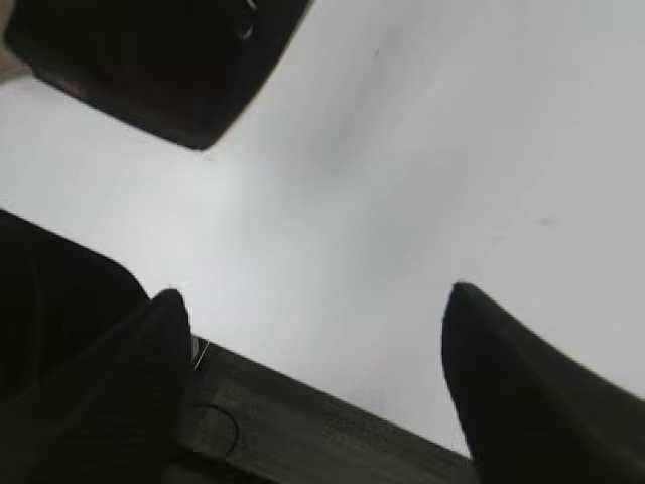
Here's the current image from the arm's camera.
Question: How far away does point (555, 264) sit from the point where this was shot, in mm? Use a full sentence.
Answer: The camera sees point (555, 264) at a depth of 393 mm.

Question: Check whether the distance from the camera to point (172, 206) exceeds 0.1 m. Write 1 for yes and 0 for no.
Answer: 1

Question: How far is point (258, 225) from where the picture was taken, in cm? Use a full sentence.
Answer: The estimated depth of point (258, 225) from the camera is 36.4 cm.

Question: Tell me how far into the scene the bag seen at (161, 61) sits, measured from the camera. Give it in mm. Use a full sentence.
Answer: The distance from the camera to the bag seen at (161, 61) is 324 mm.

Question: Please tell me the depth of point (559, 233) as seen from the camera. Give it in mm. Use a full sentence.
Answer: The distance between the lens and point (559, 233) is 389 mm.

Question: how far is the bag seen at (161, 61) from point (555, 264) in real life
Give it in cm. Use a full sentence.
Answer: The 3D distance between point (555, 264) and the bag seen at (161, 61) comes to 32.7 cm.

